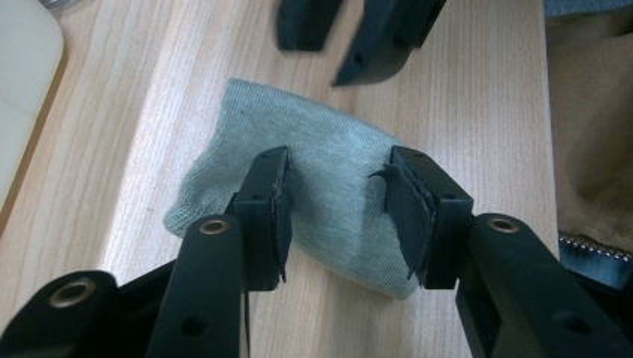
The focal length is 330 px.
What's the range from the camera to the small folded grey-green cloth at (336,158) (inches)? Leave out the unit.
4
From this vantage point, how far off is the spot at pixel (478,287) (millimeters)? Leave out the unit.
68
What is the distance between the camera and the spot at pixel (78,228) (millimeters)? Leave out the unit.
131
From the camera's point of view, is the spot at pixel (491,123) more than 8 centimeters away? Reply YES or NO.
YES
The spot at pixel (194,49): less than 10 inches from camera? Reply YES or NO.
YES
